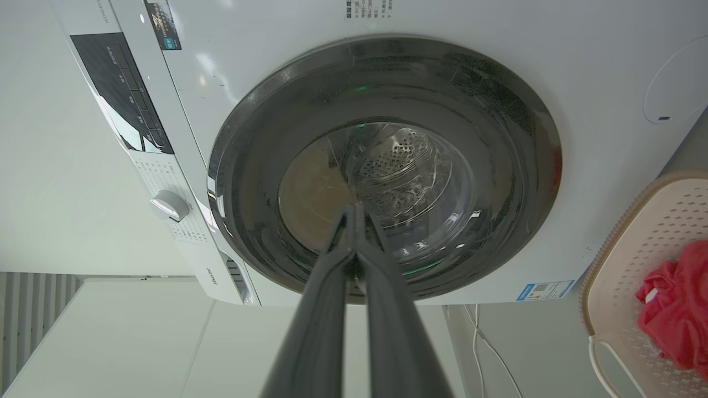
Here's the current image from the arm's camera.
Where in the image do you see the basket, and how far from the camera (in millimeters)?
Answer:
x=631, y=277, 401 mm
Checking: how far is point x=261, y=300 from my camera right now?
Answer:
591 mm
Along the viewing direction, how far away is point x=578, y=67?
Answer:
317 mm
